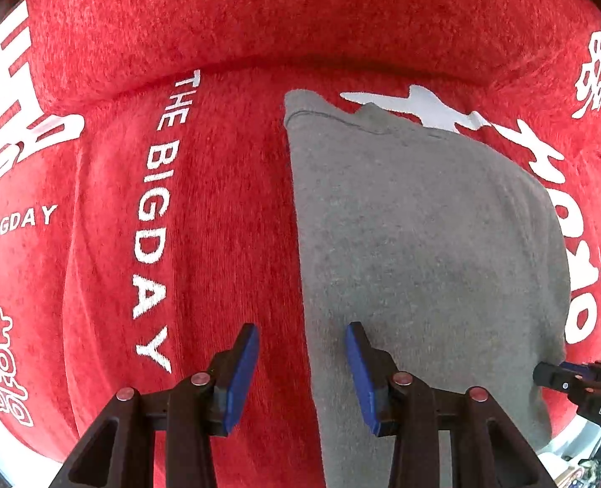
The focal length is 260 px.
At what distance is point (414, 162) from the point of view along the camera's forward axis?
5.74 inches

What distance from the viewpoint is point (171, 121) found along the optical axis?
0.205 metres

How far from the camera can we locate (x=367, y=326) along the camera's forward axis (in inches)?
4.46

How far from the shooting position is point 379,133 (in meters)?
0.157

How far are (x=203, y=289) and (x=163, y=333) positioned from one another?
0.043m

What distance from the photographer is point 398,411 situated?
0.065m

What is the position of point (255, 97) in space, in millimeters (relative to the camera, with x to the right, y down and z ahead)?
(-41, -135, 210)

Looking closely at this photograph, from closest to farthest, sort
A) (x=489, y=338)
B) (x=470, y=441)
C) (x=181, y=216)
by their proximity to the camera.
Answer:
(x=470, y=441) → (x=489, y=338) → (x=181, y=216)

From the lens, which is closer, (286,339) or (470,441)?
(470,441)

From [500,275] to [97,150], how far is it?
15.02 inches

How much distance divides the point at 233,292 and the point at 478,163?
0.193 metres

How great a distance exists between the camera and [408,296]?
0.382 feet

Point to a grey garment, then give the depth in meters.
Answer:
(418, 245), 0.122 meters

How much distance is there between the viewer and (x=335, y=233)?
0.419 ft

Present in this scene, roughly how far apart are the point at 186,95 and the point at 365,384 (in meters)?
0.281

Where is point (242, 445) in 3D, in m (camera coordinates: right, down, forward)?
(-0.039, 0.134, 0.132)

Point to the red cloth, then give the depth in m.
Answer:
(112, 270), 0.163 m

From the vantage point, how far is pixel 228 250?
16.6 cm

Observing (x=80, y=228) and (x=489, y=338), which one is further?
(x=80, y=228)
